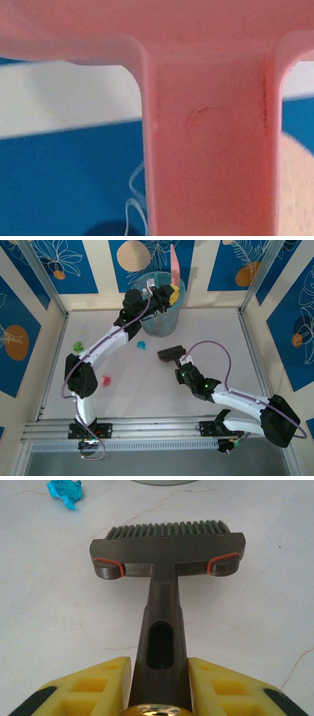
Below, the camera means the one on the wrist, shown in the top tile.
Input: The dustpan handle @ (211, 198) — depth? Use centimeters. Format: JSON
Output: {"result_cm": 7.5}
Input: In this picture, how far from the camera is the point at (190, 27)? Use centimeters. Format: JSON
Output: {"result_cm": 11.1}
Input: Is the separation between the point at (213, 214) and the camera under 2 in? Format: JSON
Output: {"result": false}
